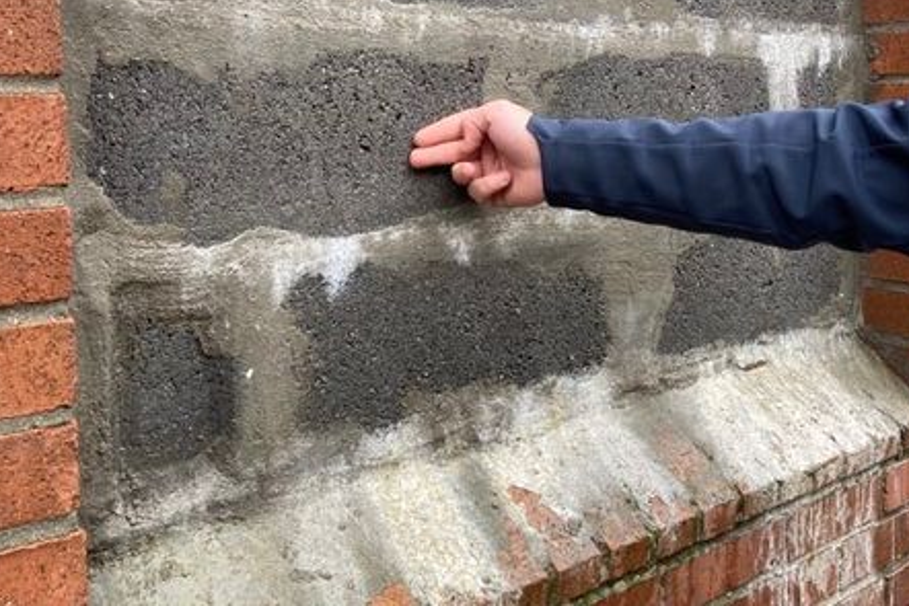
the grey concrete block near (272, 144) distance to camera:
1.39 metres.
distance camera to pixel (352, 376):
1.45 metres.
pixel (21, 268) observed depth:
1.17 metres.
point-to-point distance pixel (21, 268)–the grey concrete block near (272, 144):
0.29 metres.
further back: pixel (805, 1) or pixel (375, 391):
Pixel (805, 1).
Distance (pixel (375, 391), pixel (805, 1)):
0.74 metres.
